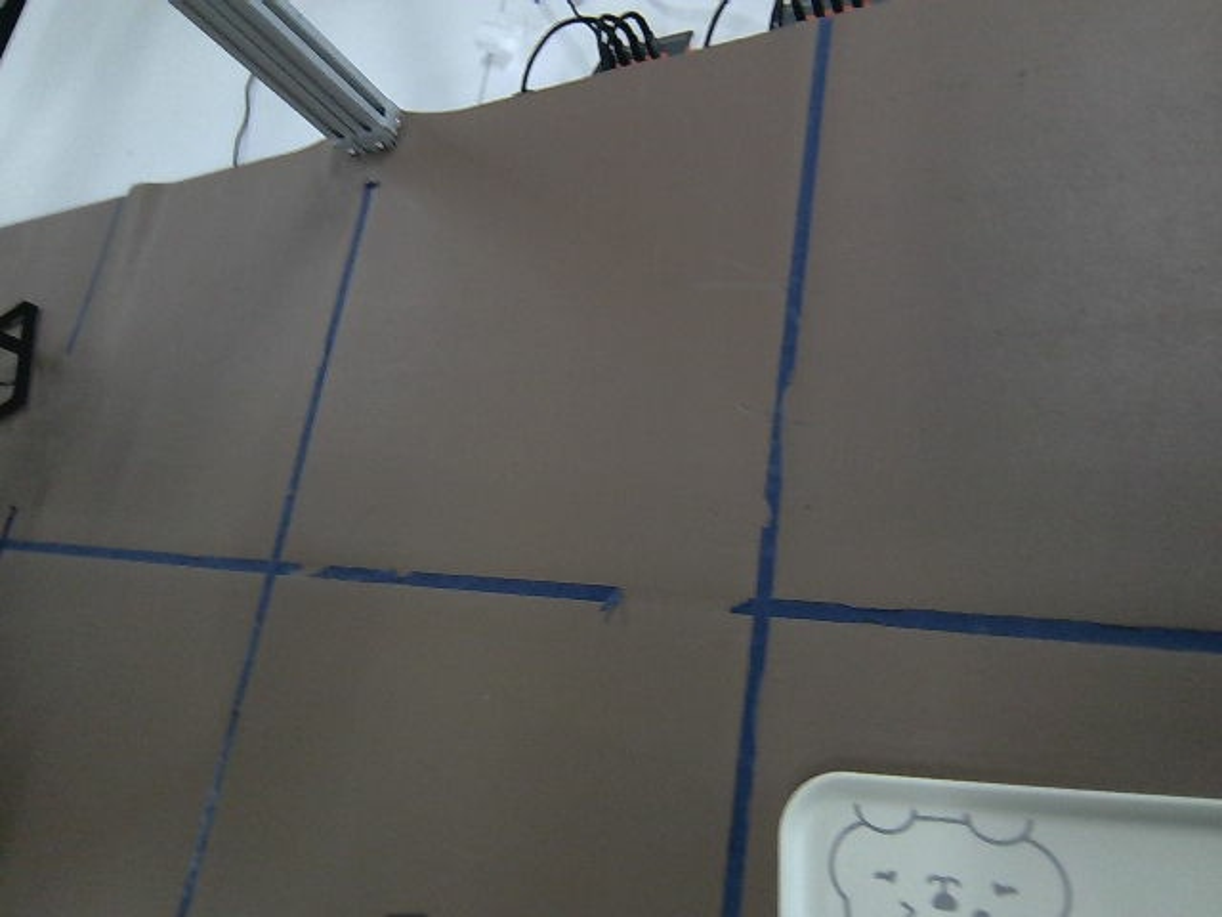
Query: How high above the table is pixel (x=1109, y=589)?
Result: 0.0 cm
